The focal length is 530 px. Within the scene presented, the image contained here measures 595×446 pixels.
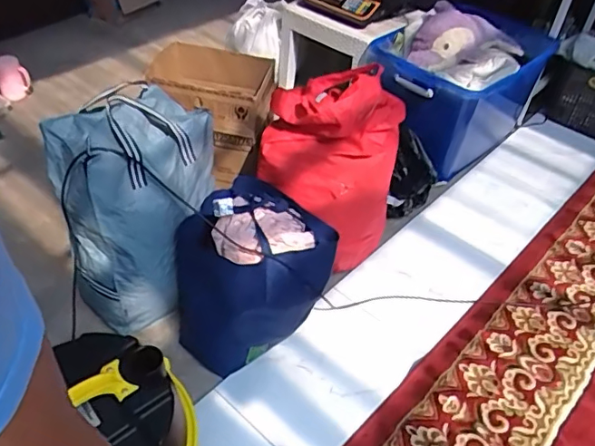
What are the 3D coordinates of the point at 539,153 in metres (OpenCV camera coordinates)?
(0.960, -0.276, 2.103)

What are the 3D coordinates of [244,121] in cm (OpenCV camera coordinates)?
(-15.6, -30.0, 157.0)

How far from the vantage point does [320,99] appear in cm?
138.7

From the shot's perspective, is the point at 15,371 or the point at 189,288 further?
the point at 189,288

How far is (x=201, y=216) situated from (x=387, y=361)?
2.114ft

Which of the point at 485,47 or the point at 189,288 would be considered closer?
the point at 189,288

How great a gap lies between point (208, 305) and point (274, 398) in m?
0.288

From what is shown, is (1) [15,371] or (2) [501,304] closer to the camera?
(1) [15,371]

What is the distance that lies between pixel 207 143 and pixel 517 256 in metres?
1.043

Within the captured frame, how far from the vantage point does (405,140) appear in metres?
1.777

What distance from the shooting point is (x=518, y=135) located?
2181 mm

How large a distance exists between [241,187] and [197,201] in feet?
0.417

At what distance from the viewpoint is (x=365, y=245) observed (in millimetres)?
1569

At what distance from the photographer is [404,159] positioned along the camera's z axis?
1.782m

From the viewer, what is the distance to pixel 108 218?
1.198 meters

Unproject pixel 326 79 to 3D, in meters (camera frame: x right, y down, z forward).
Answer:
(0.082, -0.401, 1.486)

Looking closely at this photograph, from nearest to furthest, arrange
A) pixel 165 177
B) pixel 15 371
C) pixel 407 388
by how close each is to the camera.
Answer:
pixel 15 371 < pixel 165 177 < pixel 407 388

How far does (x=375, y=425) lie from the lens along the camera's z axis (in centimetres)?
128.7

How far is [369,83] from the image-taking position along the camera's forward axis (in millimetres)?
1372

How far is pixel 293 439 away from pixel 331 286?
0.466m

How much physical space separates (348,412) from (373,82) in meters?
0.832

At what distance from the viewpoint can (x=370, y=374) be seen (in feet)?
4.760

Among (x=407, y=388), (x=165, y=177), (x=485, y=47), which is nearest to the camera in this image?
(x=165, y=177)
